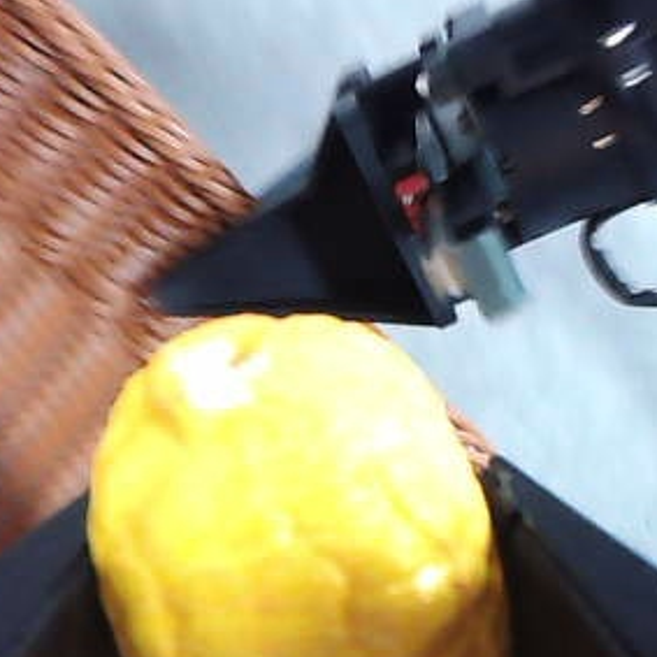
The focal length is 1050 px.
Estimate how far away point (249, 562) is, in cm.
12.4
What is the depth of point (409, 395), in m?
0.14
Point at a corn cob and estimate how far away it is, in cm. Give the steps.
Location: (300, 583)
Edges: (114, 630), (497, 555)
Size in the image = sqrt((497 - 114)^2 + (630 - 555)^2) = 390 px
True size ≈ 5.0 cm
Distance = focal length * true size / size in the image = 1050 * 5.0 / 390 = 13.5 cm
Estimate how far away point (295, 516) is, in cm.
12.4
